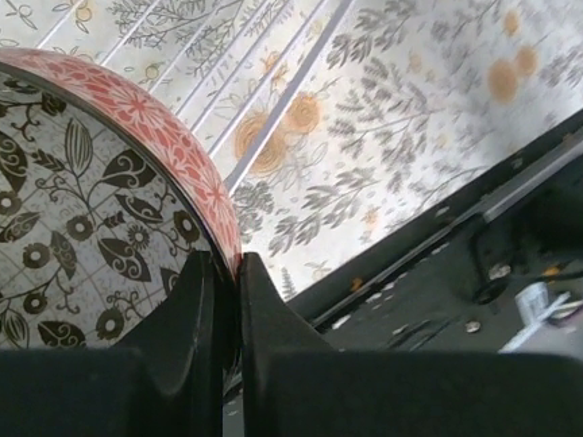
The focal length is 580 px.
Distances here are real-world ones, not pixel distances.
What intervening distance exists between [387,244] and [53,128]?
1.098 ft

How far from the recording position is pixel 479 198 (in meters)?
0.523

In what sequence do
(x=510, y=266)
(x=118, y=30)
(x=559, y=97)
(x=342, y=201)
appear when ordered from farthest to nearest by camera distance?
(x=559, y=97), (x=510, y=266), (x=342, y=201), (x=118, y=30)

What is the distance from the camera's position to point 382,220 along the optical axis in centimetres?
45.8

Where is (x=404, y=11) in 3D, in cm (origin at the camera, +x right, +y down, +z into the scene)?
(8.8, -16.5, 46.0)

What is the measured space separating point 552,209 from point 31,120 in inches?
18.88

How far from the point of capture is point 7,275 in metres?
0.180

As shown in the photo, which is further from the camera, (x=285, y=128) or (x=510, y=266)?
(x=510, y=266)

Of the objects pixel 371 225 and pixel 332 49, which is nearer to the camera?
pixel 332 49

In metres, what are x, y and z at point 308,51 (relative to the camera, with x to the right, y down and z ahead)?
(0.011, -0.119, 0.411)

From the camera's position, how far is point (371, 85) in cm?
44.6

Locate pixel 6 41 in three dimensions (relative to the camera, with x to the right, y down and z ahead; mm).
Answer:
(-156, -97, 299)

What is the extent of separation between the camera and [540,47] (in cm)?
55.9

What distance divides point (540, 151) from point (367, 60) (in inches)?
8.79

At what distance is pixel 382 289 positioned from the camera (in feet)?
1.509

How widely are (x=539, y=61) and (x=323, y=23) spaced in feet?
0.829

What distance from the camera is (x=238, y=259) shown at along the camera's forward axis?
0.437 feet

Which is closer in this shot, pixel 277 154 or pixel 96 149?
pixel 96 149

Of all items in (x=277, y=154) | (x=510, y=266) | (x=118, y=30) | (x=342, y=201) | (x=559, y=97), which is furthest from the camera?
(x=559, y=97)

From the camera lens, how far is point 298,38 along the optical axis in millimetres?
406

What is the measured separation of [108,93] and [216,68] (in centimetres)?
25.5

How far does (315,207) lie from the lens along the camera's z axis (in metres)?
0.421

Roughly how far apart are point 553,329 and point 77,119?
1.767 feet
